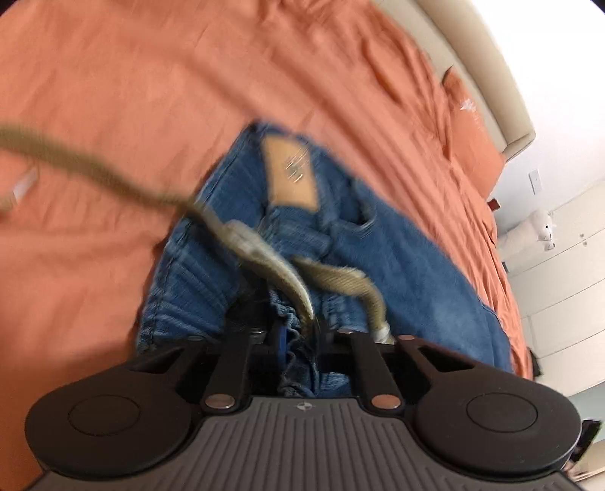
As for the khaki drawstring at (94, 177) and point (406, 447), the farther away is the khaki drawstring at (94, 177).
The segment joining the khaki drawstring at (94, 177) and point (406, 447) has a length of sixteen centimetres.
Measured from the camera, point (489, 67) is ninety-three centimetres away.
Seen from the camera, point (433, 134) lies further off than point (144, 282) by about seventy-four centimetres.
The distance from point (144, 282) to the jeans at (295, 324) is seven centimetres.
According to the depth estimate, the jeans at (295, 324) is thirteen centimetres from the camera.
